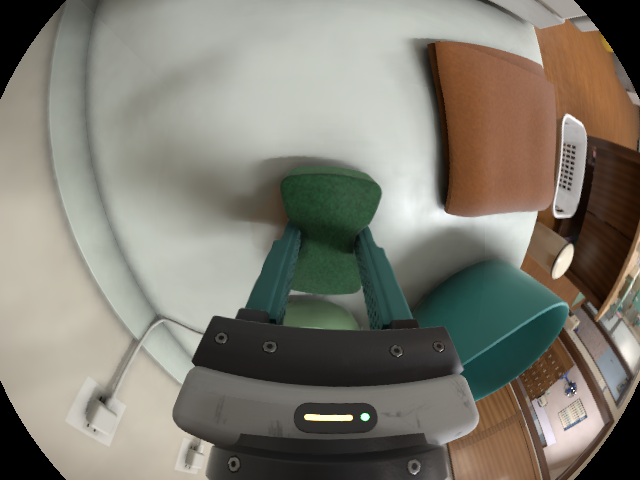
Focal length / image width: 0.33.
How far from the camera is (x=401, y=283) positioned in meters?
0.202

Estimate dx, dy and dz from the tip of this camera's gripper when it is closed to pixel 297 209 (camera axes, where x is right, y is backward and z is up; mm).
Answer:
(-21, 33, 12)

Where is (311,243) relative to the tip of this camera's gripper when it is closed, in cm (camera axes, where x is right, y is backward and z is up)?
(-1.2, 2.1, -1.0)

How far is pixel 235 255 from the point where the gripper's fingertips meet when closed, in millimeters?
95

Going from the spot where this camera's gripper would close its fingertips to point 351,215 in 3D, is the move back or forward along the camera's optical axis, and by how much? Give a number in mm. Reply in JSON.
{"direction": "back", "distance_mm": 32}

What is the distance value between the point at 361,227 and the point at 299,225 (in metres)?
0.042

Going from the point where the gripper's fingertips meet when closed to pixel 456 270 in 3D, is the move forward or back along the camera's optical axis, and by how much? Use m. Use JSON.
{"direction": "forward", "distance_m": 0.025}

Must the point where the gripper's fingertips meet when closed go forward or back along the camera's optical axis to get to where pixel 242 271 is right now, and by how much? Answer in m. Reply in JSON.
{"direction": "forward", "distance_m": 0.034}

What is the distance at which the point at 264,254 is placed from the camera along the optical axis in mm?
191

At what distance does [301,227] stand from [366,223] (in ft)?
0.145

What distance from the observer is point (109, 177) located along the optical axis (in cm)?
15.2

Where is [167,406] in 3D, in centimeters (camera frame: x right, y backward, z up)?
(-26.8, -21.6, -29.2)

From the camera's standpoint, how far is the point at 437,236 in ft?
0.576

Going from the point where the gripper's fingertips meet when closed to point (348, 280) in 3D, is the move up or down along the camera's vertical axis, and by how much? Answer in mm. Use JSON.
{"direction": "down", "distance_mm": 39}

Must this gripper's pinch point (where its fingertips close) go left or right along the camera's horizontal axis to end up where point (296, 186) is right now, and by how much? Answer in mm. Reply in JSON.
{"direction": "left", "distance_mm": 21}

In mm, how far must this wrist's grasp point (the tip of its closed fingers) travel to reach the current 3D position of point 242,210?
75

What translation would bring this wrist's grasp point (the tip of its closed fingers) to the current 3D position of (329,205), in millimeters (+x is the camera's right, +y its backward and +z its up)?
(0, 35, 14)

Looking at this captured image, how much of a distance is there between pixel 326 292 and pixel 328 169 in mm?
95

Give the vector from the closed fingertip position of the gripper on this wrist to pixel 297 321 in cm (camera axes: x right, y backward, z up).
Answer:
(-2.8, -2.2, -8.5)

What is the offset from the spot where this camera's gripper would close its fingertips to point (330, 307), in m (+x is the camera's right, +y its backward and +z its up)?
(0.004, -0.036, -0.075)
